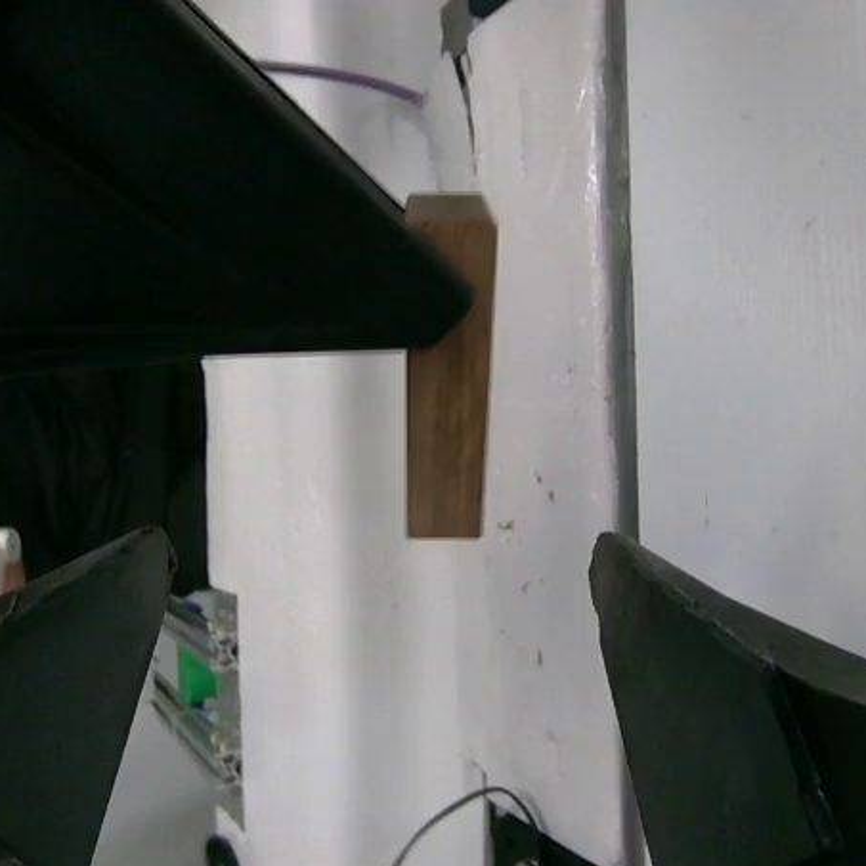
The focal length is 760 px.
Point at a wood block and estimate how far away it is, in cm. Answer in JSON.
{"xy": [448, 373], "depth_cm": 12.6}
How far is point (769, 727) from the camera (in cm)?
7.6
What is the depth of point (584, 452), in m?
0.335
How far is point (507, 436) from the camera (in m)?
0.382
